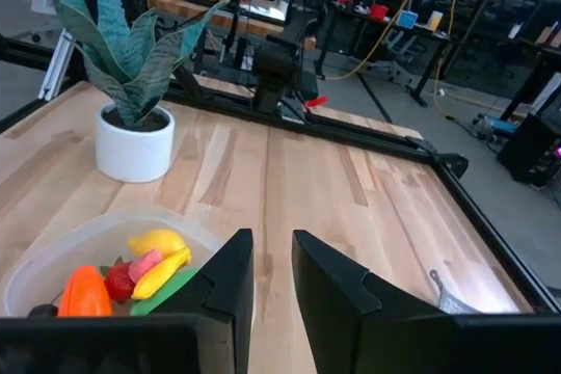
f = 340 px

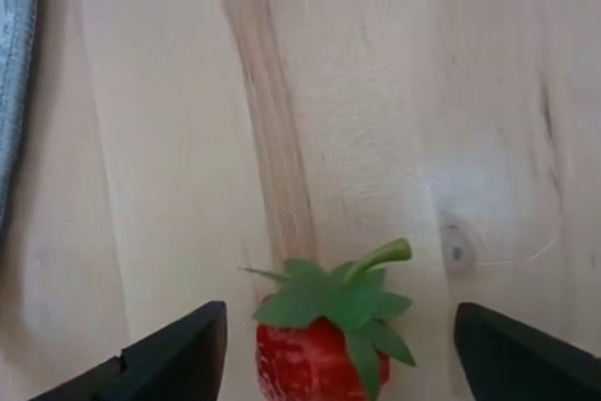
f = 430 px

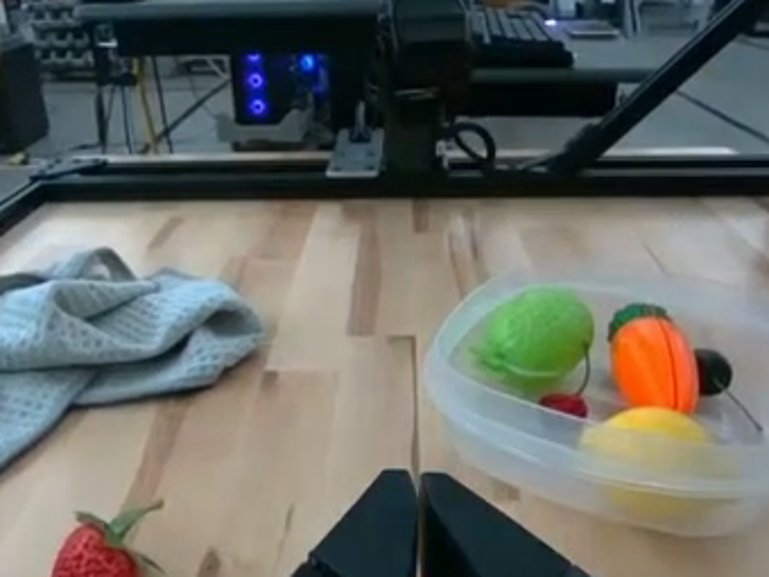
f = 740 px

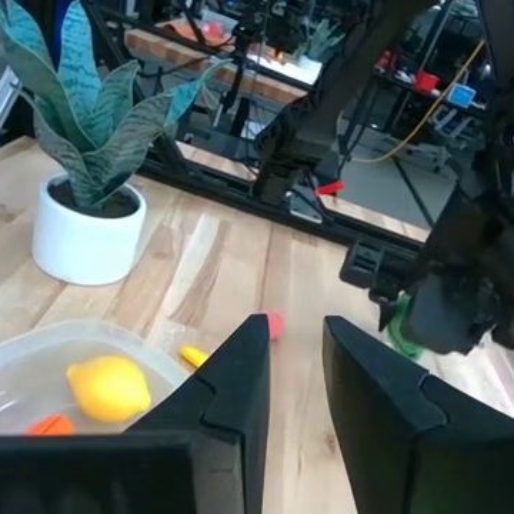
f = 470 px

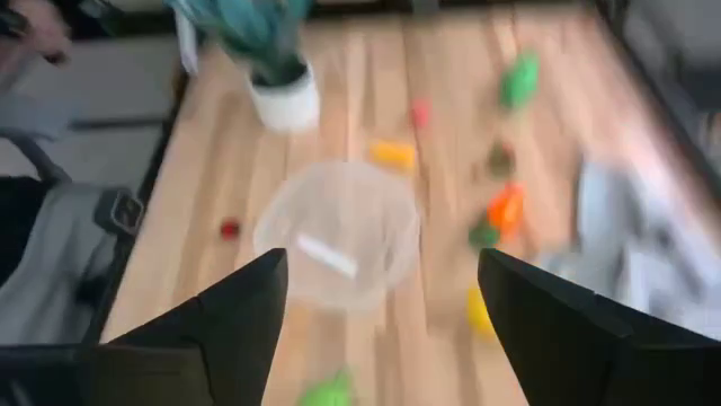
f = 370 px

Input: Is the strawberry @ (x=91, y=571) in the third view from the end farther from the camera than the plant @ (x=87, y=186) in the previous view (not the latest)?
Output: no
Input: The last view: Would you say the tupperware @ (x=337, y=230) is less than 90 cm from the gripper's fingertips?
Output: yes
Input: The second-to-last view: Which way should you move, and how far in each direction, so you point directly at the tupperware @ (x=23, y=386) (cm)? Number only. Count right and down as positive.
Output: -16.9, 13.2
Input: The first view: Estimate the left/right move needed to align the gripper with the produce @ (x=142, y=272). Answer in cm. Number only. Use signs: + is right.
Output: -9.8
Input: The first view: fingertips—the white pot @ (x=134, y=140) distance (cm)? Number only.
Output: 33.8
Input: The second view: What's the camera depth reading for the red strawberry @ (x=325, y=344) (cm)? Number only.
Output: 10.8
